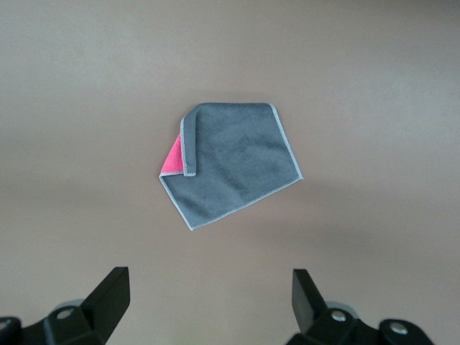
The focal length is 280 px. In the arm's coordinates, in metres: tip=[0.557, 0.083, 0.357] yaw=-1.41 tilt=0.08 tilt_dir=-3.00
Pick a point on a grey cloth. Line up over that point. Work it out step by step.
Grey cloth: pixel (238, 159)
Spot straight below the gripper: (224, 168)
Offset right in the picture ≈ 0.028 m
Offset up in the picture ≈ 0.016 m
Picture right, in the arm's axes = (cos(yaw), sin(yaw)) = (cos(-1.41), sin(-1.41)) = (0.160, -0.987)
Picture up, in the arm's axes = (-sin(yaw), cos(yaw)) = (0.987, 0.160)
Move = offset right × picture right + offset up × picture up = 0.028 × (0.160, -0.987) + 0.016 × (0.987, 0.160) = (0.020, -0.025) m
Target = tip + move = (0.557, 0.083) + (0.020, -0.025) = (0.577, 0.058) m
Distance to move = √(0.020² + (-0.025)²) = 0.032 m
Already lined up (within 0.02 m)? 0.032 ≥ 0.02, so no
